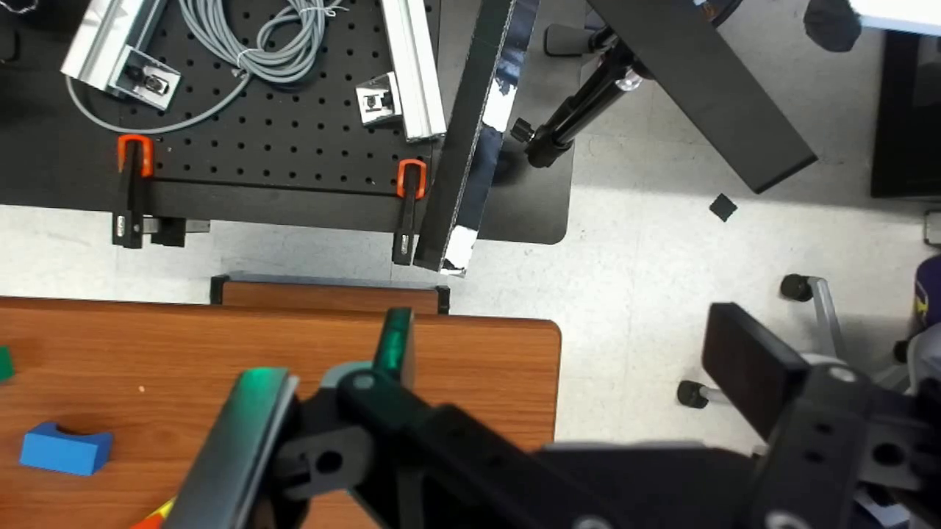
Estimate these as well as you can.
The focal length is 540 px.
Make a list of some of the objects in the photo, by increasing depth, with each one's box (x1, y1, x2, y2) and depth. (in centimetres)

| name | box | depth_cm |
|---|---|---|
| blue toy block | [20, 422, 113, 476] | 48.0 |
| coiled gray cable | [65, 0, 345, 134] | 50.9 |
| orange and black clamp | [112, 134, 154, 249] | 51.3 |
| black perforated board | [0, 0, 584, 244] | 51.9 |
| black perforated board | [121, 0, 432, 195] | 53.8 |
| orange and black clamp | [392, 159, 427, 266] | 54.7 |
| office chair | [676, 274, 910, 409] | 135.0 |
| black square piece | [709, 194, 737, 222] | 135.6 |

